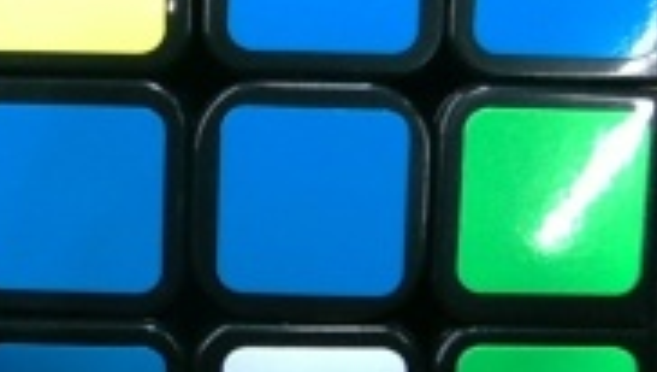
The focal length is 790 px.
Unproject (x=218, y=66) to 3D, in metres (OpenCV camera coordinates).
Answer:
(-0.010, -0.011, 0.068)

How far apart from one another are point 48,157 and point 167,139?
11 millimetres

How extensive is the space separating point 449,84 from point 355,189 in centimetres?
1.3

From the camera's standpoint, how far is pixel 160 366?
0.234 ft

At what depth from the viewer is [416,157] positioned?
2.81 inches

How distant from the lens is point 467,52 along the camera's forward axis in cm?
7.1

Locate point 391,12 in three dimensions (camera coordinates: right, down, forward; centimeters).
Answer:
(0.5, -1.5, 6.9)

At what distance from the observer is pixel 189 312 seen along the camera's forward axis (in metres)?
0.073

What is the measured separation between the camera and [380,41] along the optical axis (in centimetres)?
7.0

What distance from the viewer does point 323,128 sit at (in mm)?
70

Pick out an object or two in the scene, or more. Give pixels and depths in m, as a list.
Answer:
- puzzle cube (319, 186): 0.071 m

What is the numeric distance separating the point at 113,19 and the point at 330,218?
0.085 feet

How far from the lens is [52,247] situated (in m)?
0.068

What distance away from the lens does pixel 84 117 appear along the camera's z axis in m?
0.067
